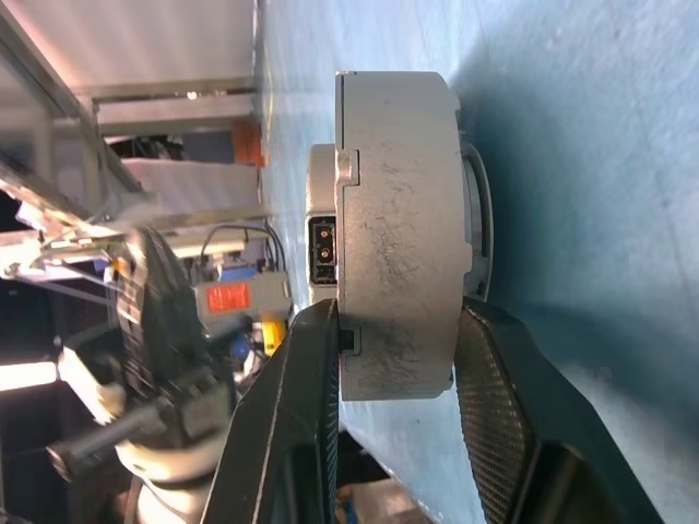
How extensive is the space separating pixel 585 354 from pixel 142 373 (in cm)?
17.9

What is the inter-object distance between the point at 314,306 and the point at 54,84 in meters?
0.913

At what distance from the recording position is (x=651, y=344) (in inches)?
2.97

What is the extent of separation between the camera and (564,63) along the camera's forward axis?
8.8cm

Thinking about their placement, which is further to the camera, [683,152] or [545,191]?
[545,191]

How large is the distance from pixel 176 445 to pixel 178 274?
90 mm

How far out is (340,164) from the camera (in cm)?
8.9

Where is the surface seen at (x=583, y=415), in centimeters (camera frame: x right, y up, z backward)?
(3.5, -2.2, -6.2)

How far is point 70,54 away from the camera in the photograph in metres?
0.792

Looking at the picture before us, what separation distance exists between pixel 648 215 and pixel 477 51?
0.070m

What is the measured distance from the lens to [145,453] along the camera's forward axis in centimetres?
21.0

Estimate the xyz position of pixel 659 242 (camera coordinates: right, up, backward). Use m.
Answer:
(0.053, 0.003, -0.072)

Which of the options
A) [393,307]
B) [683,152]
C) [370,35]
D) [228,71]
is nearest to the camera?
[683,152]

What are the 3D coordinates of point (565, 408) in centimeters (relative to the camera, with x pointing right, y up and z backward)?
(3.2, -2.2, -6.2)

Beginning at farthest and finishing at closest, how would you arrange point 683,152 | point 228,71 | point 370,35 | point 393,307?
point 228,71 → point 370,35 → point 393,307 → point 683,152

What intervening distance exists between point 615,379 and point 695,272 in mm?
27

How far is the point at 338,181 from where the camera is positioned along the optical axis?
88mm

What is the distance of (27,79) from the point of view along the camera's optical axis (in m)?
0.722

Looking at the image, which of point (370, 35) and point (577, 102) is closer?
point (577, 102)

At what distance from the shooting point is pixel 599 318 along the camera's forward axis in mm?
87

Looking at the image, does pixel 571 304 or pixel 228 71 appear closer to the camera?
pixel 571 304

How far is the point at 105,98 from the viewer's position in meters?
0.866

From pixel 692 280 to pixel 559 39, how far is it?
0.054 meters
